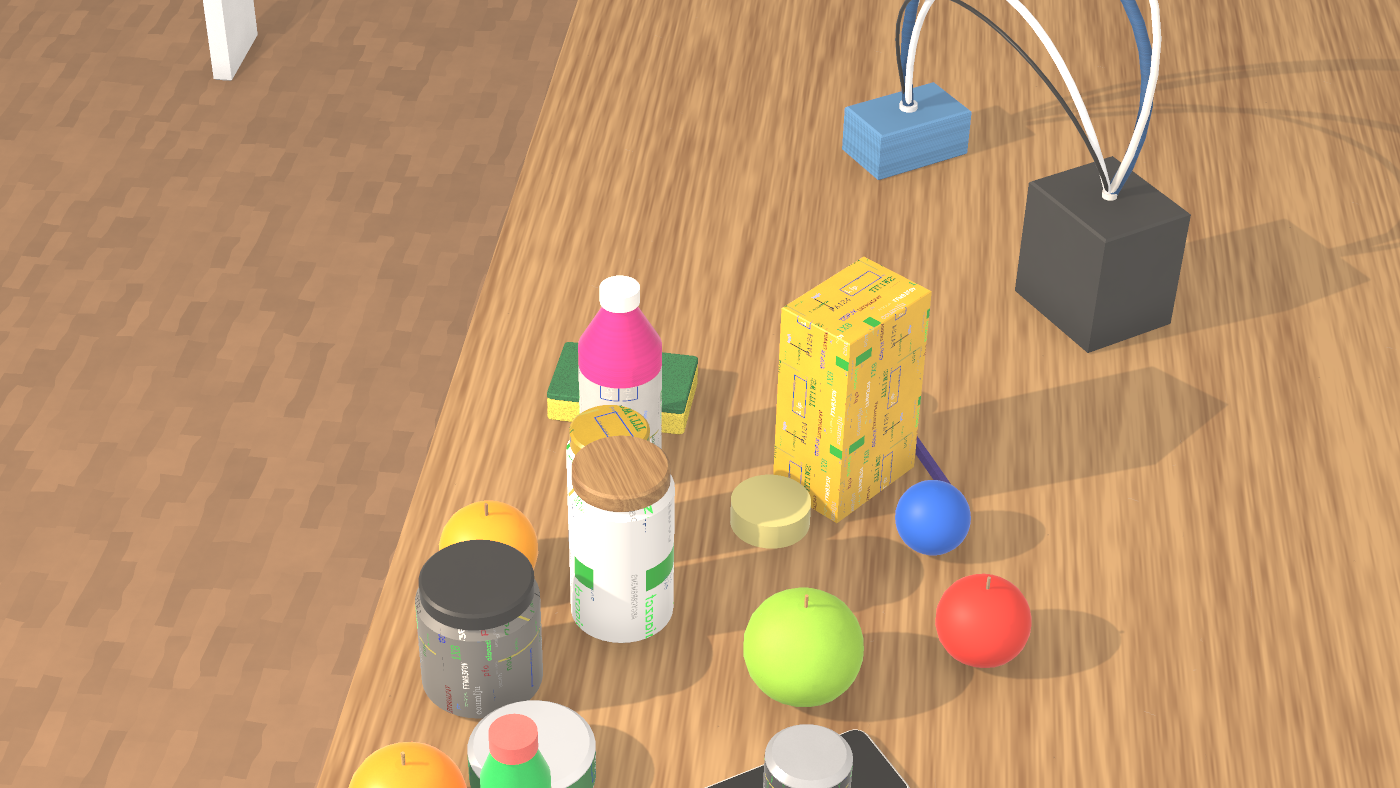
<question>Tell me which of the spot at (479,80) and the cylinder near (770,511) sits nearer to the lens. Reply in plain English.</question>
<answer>the cylinder near (770,511)</answer>
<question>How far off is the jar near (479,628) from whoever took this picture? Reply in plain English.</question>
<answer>About 144 cm from the camera.</answer>
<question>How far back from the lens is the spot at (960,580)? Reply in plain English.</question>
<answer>Estimated at 153 cm.</answer>
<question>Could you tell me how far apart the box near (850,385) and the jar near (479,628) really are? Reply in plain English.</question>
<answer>About 34 cm, straight-line.</answer>
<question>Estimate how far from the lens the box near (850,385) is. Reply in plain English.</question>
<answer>It's about 158 cm away.</answer>
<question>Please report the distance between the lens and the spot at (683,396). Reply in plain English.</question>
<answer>Roughly 174 cm.</answer>
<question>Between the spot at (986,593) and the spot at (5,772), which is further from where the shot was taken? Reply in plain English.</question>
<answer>Looks like the spot at (5,772).</answer>
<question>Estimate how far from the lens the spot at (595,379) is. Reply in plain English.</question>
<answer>Roughly 162 cm.</answer>
